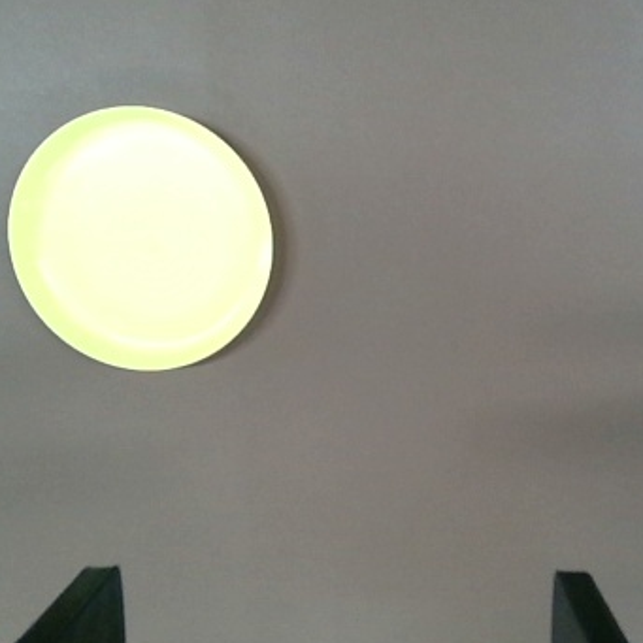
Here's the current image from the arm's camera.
How wide should I open the fingers to get around the yellow plate at [140, 230]?
A: 327 mm B: 188 mm C: 108 mm D: 570 mm
=> B
